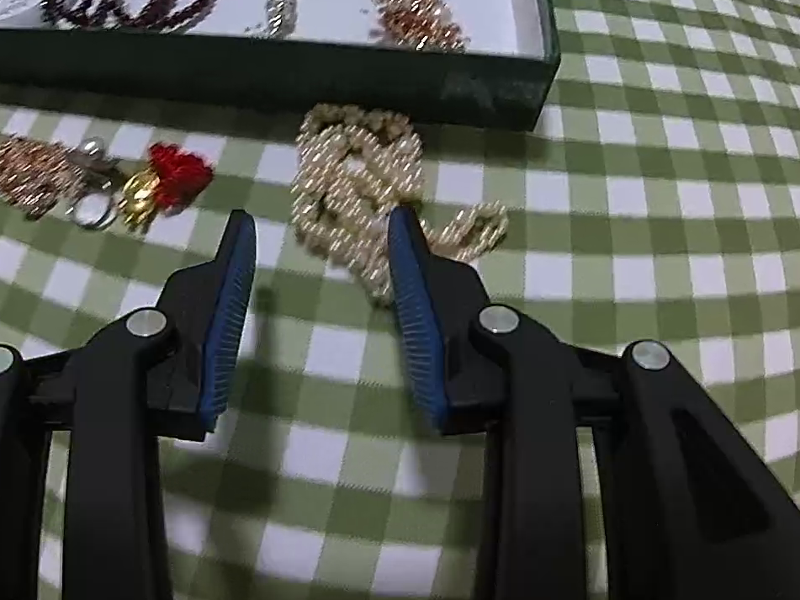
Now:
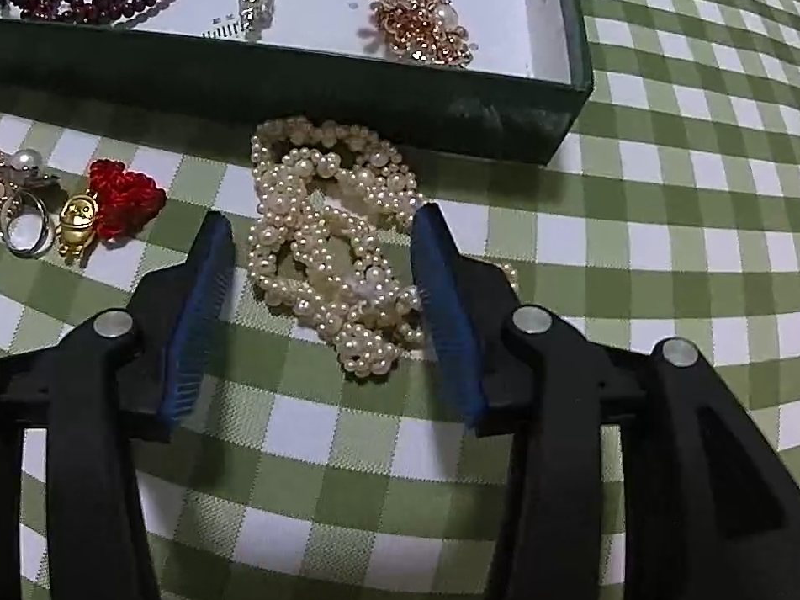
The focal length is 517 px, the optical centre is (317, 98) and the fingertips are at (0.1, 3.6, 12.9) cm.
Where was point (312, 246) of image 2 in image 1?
[343, 197]
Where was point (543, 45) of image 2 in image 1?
[525, 34]
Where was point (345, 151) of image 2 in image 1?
[368, 129]
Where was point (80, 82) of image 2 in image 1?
[130, 83]
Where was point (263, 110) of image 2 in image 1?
[294, 98]
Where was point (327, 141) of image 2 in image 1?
[353, 122]
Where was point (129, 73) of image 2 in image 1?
[174, 74]
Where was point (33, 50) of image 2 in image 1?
[86, 58]
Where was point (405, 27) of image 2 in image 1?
[408, 25]
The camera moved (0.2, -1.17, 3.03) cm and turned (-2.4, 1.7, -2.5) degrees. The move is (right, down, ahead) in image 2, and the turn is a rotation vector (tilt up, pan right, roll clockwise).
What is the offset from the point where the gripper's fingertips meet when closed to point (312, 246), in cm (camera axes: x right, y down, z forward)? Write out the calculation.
Match in image 1: (343, 197)
Lens distortion: small
With the camera's turn undone = (343, 197) rotated by (2.4, -1.7, 2.5) degrees = (324, 175)
Shift in y = 175 - 246 = -71 px
Pixels from centre = 175 - 98 = 77 px
Depth = (focal length · move down - pixels from centre · move ahead) / shift = (517 · (-1.17) - 77 · 3.03) / (-71) = (-604.89 - 233.31) / (-71) = -838.2 / (-71) = 11.8 cm
Right of the camera = (x - centre x) · depth / focal length = (312 - 317) · 11.8 / 517 = -0.1 cm
Down from the camera = (y - centre y) · depth / focal length = (246 - 98) · 11.8 / 517 = 3.4 cm
From the fingertips = (right, down, depth) - fingertips = (-0.1, 3.4, 11.8) - (0.1, 3.6, 12.9) = (-0.2, -0.2, -1.1) cm
Between the fingers? yes
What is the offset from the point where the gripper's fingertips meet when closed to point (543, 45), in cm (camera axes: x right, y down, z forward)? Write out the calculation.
Match in image 1: (525, 34)
Lens distortion: large, but it mostly cancels out here
With the camera's turn undone = (525, 34) rotated by (2.4, -1.7, 2.5) degrees = (512, 22)
Shift in x = 512 - 543 = -31 px
Pixels from centre = 512 - 317 = 195 px
Depth = (focal length · move right - pixels from centre · move ahead) / shift = (517 · 0.2 - 195 · 3.03) / (-31) = (103.4 - 590.85) / (-31) = -487.45 / (-31) = 15.7 cm
Right of the camera ≈ 7.4 cm
Down from the camera ≈ -1.7 cm
From the fingertips = (right, down, depth) - fingertips = (7.4, -1.7, 15.7) - (0.1, 3.6, 12.9) = (7.3, -5.3, 2.8) cm
Between the fingers? no
